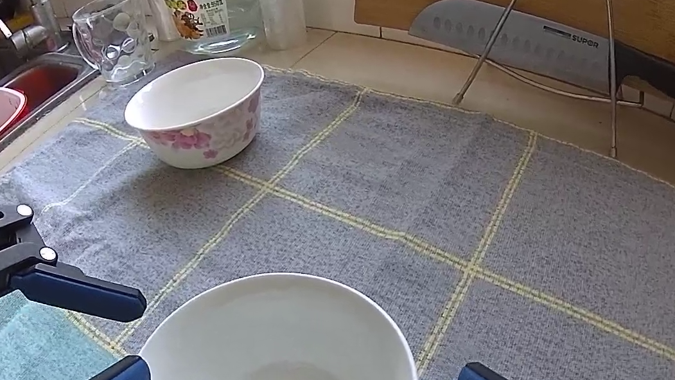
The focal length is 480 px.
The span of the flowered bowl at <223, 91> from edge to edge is 8.9 centimeters.
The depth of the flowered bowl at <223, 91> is 38.8 centimeters.
